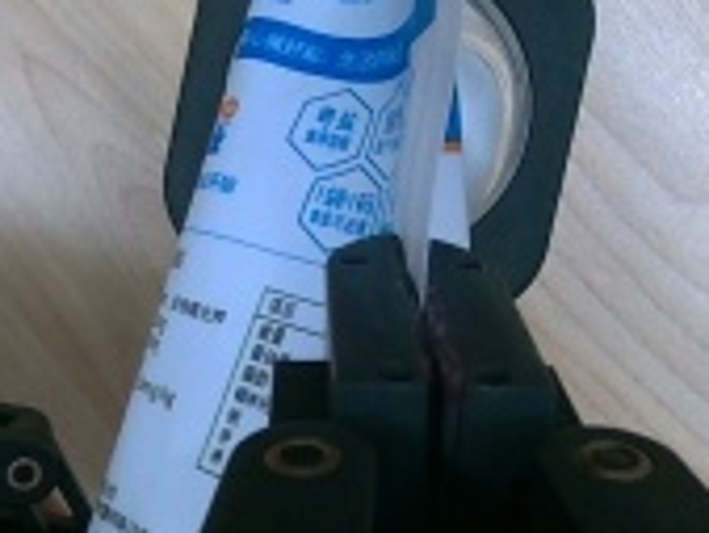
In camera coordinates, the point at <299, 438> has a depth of 8 centimetres.
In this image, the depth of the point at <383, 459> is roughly 8 centimetres.
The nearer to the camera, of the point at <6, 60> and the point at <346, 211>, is the point at <346, 211>.
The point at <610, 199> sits 25 centimetres from the camera.
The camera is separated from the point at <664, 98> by 25 centimetres.
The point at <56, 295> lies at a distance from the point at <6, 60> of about 7 centimetres.
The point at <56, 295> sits 25 centimetres from the camera.
